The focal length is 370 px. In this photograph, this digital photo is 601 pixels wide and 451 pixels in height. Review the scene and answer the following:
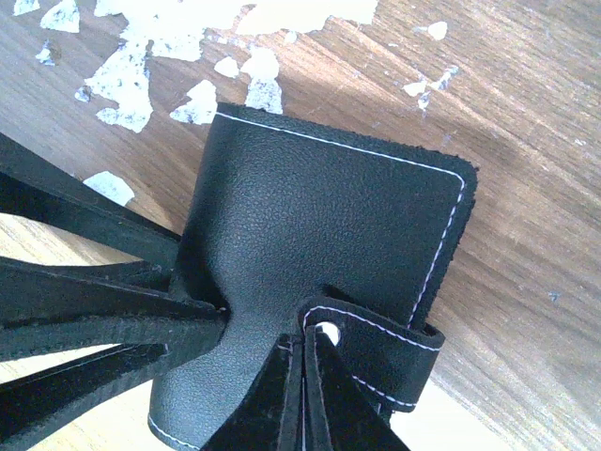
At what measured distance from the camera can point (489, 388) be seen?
0.356ft

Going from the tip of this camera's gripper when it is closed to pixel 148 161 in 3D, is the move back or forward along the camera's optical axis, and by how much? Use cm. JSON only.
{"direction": "forward", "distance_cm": 3.3}

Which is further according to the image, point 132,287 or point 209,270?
point 209,270

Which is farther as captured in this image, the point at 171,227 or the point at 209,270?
the point at 171,227

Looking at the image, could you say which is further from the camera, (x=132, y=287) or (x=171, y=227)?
(x=171, y=227)

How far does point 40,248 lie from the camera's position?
147mm

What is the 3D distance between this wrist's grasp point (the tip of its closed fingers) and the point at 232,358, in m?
0.026

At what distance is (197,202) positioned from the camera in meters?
0.107

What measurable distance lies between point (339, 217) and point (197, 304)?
4.7 centimetres

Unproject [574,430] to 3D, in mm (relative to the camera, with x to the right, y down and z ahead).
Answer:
(78, 58, 104)

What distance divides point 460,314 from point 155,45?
0.130m

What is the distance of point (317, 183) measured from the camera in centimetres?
9.5

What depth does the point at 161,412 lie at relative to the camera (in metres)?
0.119

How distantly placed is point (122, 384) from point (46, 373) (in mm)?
19

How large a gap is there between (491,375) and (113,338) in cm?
10.4

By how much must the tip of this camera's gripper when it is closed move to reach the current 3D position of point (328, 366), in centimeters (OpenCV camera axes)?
(0.5, -0.5, -2.4)

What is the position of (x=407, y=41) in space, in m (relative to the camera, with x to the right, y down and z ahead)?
(0.029, -0.052, 0.102)

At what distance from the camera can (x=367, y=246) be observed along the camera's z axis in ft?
0.307

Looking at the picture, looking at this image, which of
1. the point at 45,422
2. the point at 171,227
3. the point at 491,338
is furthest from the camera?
the point at 171,227

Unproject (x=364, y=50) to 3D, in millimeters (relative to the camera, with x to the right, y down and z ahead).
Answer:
(18, -51, 105)

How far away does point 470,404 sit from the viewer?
111mm

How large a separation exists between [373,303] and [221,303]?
0.145 ft

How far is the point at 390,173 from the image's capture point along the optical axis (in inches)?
3.52

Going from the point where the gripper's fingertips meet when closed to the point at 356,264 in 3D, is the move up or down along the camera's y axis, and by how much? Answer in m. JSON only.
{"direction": "up", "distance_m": 0.023}

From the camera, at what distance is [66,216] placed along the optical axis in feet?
0.318

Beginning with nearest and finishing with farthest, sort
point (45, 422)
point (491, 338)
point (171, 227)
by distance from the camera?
point (45, 422) < point (491, 338) < point (171, 227)

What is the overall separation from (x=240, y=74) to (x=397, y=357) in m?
0.095
